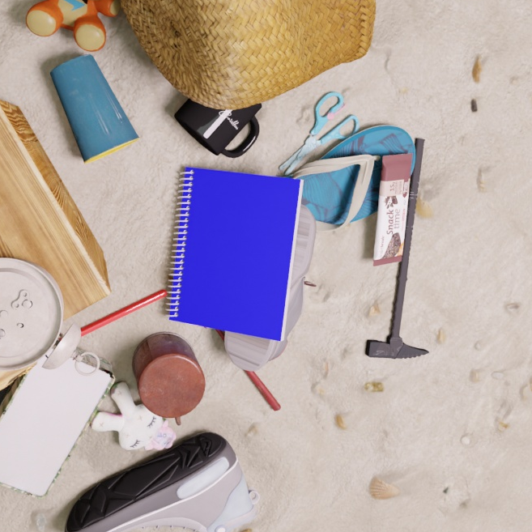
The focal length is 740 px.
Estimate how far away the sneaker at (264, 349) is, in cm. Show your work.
Edges: (315, 220), (228, 357)
Physical size parallel to the image plane: about 22.2 cm
Size in pixels = sqrt((315 - 228)^2 + (357 - 220)^2) = 162 px
Depth = focal length * physical size / size in pixels = 740 * 22.2 / 162 = 101.4 cm
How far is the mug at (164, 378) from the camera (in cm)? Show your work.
Edges: (176, 334), (176, 423)
Physical size parallel to the image plane: about 12.0 cm
Size in pixels = 423 - 334 = 89 px
Depth = focal length * physical size / size in pixels = 740 * 12.0 / 89 = 99.8 cm
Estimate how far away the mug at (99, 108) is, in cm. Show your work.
Edges: (70, 58), (112, 152)
Physical size parallel to the image plane: about 13.0 cm
Size in pixels = sqrt((112 - 70)^2 + (152 - 58)^2) = 103 px
Depth = focal length * physical size / size in pixels = 740 * 13.0 / 103 = 93.4 cm
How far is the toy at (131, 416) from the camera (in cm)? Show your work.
Edges: (110, 396), (176, 437)
Physical size parallel to the image plane: about 10.8 cm
Size in pixels = sqrt((176 - 110)^2 + (437 - 396)^2) = 78 px
Depth = focal length * physical size / size in pixels = 740 * 10.8 / 78 = 102.5 cm
